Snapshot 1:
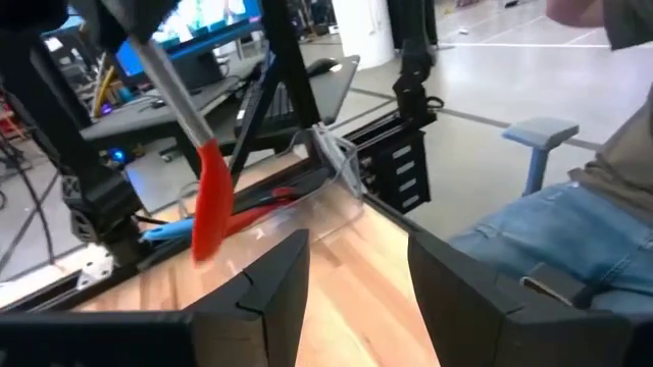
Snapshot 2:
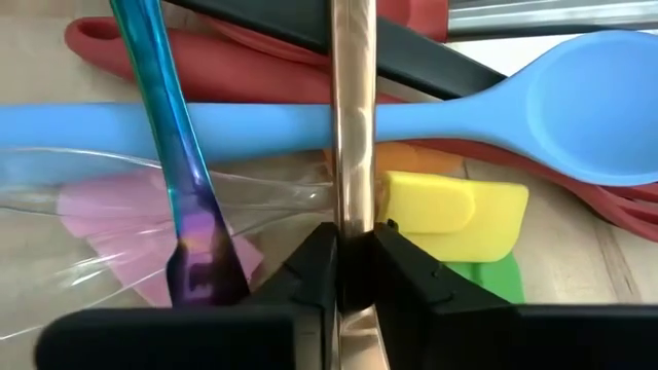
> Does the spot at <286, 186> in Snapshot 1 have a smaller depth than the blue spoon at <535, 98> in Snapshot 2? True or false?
False
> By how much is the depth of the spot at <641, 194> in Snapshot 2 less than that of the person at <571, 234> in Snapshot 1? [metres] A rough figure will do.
0.4 m
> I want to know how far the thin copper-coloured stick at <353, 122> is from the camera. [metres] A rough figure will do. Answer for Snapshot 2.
About 0.1 m
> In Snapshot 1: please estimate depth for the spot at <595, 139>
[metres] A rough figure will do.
About 1.9 m
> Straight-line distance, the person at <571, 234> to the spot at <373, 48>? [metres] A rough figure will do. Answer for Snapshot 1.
About 3.7 m
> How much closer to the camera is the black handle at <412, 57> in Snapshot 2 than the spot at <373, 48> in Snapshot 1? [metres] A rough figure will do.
3.7 m
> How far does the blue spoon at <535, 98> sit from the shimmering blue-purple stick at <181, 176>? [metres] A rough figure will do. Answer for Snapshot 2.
About 0.1 m
